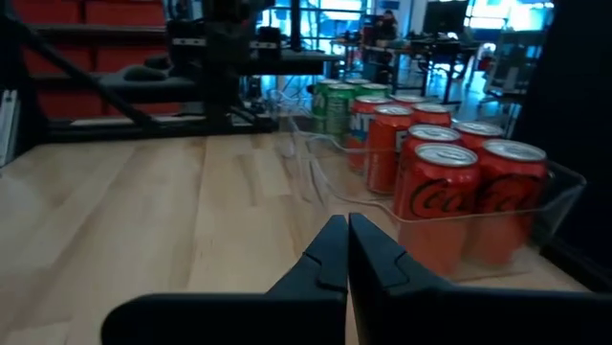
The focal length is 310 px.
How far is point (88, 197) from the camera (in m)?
0.45
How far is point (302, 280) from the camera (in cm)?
6.2
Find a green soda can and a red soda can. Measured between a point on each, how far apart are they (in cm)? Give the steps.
Green soda can: at (340, 91), depth ≈ 59.0 cm
Red soda can: at (443, 175), depth ≈ 27.2 cm
Gap across the image ≈ 17.0 cm
Depth gap = 59.0 − 27.2 = 31.8 cm
Total distance = √(gap across the image² + depth gap²) = √(17.0² + 31.8²) = 36.1 cm
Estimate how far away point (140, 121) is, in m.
0.68
